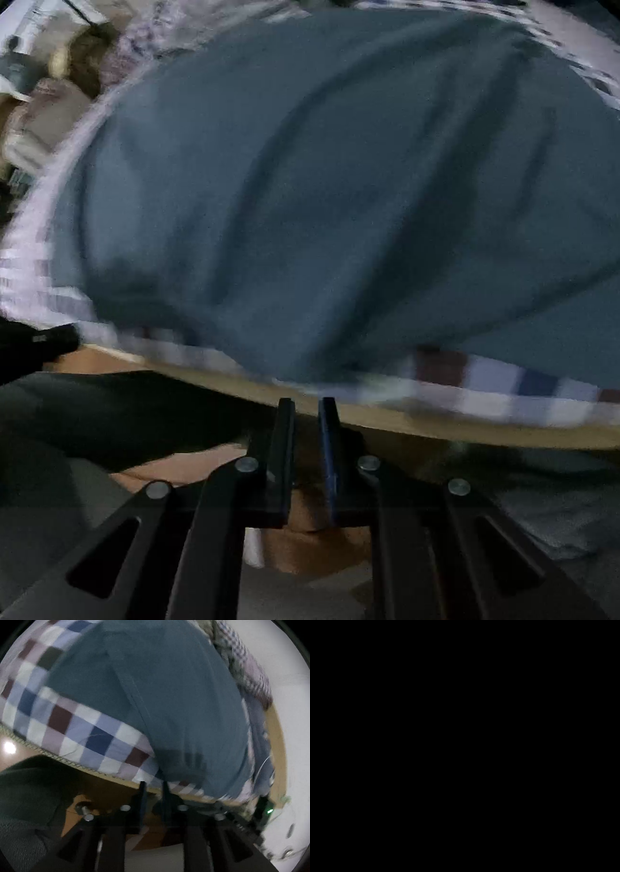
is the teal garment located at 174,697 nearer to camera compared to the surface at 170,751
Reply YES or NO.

YES

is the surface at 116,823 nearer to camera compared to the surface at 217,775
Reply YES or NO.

YES

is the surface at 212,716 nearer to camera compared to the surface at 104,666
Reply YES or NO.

NO

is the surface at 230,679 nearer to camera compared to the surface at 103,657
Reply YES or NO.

NO

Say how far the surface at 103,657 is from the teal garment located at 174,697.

approx. 8.5 centimeters

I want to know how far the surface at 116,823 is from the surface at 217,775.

approx. 20.9 centimeters

